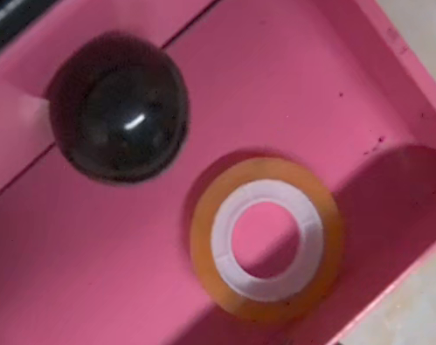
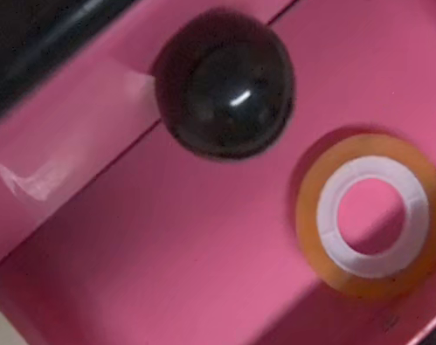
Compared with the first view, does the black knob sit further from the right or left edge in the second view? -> left
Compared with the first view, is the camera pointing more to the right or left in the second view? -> left
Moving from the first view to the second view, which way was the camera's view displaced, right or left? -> left
